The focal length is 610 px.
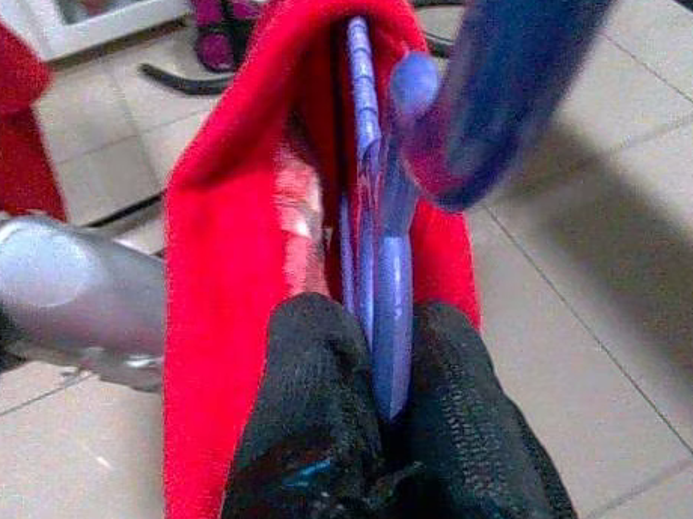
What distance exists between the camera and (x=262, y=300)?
0.462 ft

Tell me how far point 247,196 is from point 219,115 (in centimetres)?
2.0

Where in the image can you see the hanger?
(378, 292)

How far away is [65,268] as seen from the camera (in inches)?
14.51

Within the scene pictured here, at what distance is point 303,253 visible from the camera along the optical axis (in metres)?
0.146

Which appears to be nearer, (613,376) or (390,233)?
(390,233)

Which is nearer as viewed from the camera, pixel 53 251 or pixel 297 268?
pixel 297 268

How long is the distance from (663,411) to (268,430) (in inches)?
40.04

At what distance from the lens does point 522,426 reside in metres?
0.068

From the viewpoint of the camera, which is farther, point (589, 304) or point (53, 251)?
point (589, 304)

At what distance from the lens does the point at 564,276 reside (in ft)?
3.546

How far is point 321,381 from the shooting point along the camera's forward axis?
67mm

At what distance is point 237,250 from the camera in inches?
5.70

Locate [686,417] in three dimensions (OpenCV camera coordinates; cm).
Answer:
(51.2, 23.9, 92.1)

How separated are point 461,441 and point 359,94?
8.0 centimetres

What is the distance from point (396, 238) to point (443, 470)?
0.032m

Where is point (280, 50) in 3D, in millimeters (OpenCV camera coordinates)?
(-14, -44, 128)

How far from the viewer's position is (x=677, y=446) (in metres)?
0.900
